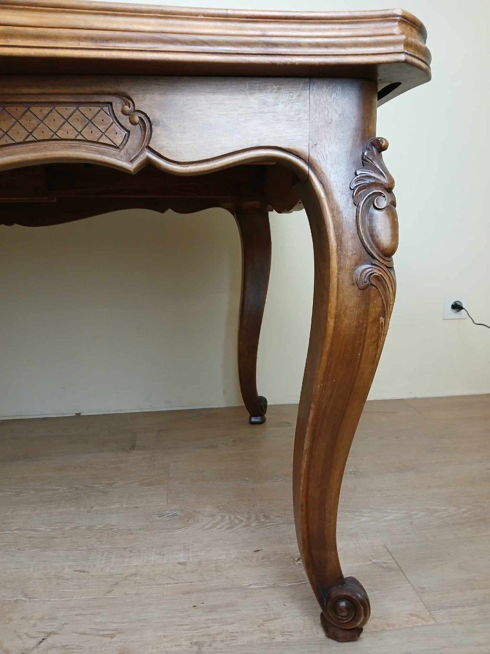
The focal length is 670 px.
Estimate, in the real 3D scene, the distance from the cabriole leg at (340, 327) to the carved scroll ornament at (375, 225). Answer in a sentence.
The vector from the cabriole leg at (340, 327) to the carved scroll ornament at (375, 225) has a length of 12.9 cm.

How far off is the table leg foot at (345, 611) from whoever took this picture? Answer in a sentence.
The z-distance from the camera to the table leg foot at (345, 611) is 88.1 cm.

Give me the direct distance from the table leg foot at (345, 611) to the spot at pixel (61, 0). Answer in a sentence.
The 3D distance between the table leg foot at (345, 611) and the spot at pixel (61, 0) comes to 80.7 cm.

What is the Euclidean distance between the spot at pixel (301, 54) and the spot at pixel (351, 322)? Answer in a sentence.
The segment joining the spot at pixel (301, 54) and the spot at pixel (351, 322) has a length of 31.5 cm.

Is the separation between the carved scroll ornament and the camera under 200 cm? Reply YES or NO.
YES

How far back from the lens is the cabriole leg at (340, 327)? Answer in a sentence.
From the viewpoint of this photo, the cabriole leg at (340, 327) is 81.9 cm away.

